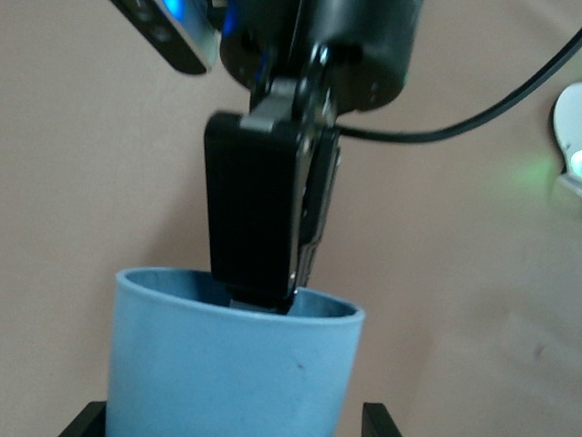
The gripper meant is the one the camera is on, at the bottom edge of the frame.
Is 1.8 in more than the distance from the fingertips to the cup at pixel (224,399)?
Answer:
No.
